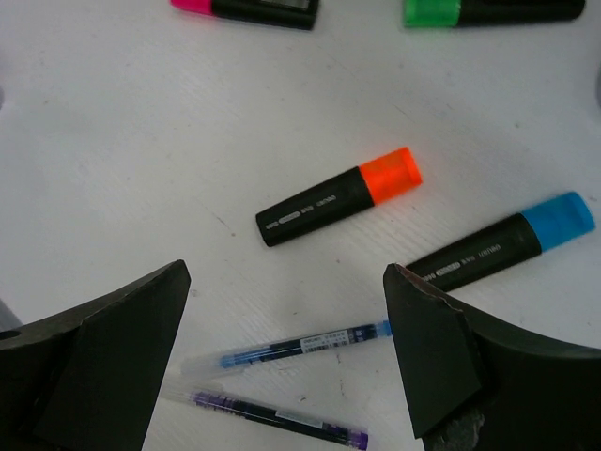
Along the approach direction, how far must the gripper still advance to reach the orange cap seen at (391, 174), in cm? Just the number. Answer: 8.5
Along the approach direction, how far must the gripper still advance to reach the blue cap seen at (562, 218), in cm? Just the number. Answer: 5.4
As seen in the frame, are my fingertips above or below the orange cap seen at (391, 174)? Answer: below
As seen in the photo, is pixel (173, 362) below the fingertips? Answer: yes
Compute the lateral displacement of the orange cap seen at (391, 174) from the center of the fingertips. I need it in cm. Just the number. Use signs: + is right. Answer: +6.0
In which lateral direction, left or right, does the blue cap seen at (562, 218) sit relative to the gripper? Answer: right
